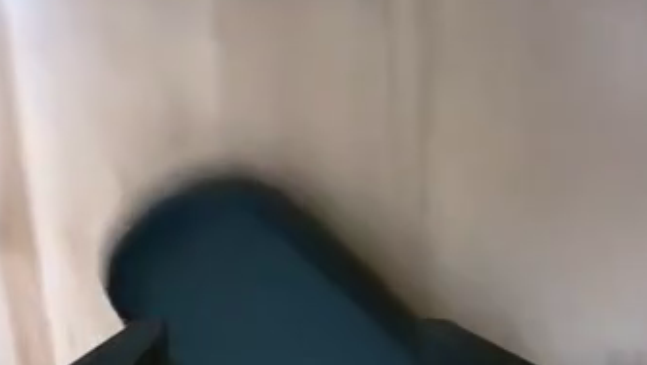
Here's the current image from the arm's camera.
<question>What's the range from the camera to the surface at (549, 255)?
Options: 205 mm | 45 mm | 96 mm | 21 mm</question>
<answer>205 mm</answer>
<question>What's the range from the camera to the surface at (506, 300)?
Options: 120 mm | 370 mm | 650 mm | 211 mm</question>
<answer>211 mm</answer>
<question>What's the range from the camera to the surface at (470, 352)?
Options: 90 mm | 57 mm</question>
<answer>90 mm</answer>
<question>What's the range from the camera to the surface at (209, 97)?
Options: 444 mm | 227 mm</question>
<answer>227 mm</answer>
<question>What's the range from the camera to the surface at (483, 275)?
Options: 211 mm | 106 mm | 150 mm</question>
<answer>211 mm</answer>
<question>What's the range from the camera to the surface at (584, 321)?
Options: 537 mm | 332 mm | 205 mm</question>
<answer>205 mm</answer>
